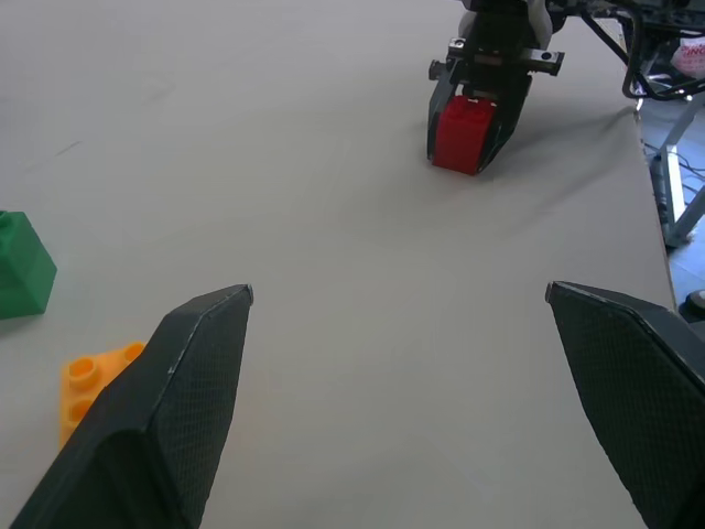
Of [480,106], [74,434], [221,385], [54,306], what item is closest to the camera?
[74,434]

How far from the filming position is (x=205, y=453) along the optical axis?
0.07m

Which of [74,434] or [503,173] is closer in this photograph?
[74,434]

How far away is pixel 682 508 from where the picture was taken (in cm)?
6.1

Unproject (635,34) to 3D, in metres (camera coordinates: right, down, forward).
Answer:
(0.213, -0.174, 0.322)

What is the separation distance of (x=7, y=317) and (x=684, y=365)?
241 millimetres

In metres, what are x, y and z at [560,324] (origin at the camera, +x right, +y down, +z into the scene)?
(0.047, 0.013, 0.097)

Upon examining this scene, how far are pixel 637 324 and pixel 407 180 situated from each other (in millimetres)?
221

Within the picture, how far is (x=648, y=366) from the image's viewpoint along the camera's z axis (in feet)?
0.22

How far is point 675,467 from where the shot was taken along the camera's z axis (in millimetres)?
62

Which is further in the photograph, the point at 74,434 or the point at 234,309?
the point at 234,309

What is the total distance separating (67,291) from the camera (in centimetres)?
20.5

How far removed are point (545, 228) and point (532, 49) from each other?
126 millimetres

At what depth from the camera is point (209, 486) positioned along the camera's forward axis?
71 mm

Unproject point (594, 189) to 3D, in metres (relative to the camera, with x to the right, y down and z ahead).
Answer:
(0.159, -0.051, 0.284)

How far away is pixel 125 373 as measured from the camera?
0.207ft

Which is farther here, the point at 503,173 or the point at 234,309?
the point at 503,173

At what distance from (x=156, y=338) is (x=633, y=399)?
0.08 metres

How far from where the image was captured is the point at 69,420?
13.5 centimetres

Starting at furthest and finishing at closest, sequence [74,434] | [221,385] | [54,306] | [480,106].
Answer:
[480,106]
[54,306]
[221,385]
[74,434]

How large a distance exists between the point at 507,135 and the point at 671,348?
0.24 m

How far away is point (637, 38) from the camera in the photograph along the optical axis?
320 millimetres
